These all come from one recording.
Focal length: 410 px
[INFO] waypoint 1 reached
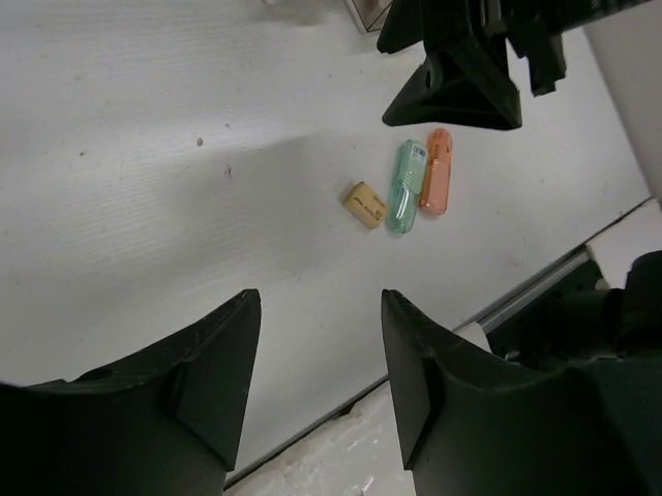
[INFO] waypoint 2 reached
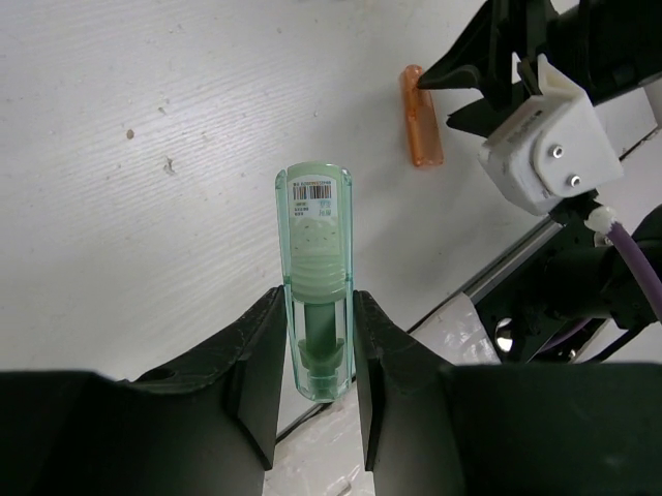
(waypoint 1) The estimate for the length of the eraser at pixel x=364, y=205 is 36 mm.
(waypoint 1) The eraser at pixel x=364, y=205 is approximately 25 mm in width.
